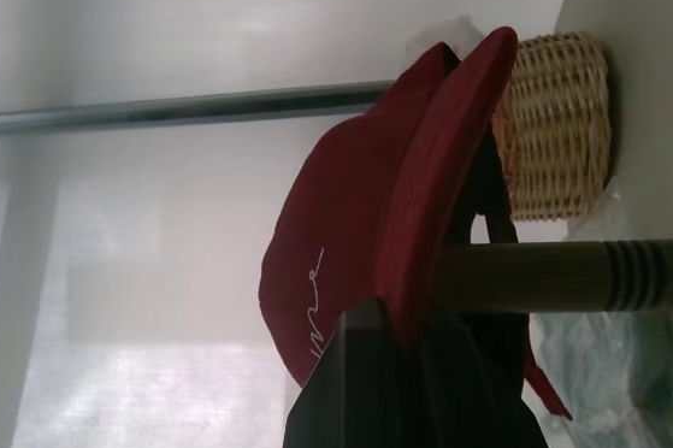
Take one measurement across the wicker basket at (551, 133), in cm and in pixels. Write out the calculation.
True span ≈ 19.1 cm
Edge pixels: (546, 36), (557, 217)
Span in the image = √((557 − 546)² + (217 − 36)²) = 181 px
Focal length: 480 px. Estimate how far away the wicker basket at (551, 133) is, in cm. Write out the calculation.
Distance from the camera = focal length × true span / span in the image = 480 × 19.1 / 181 = 50.7 cm
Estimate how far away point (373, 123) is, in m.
0.192
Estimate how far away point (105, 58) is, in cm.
82.6
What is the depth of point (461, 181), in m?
0.086
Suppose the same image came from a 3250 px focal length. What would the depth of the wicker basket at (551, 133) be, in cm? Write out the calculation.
Distance from the camera = focal length × true span / span in the image = 3250 × 19.1 / 181 = 343.0 cm
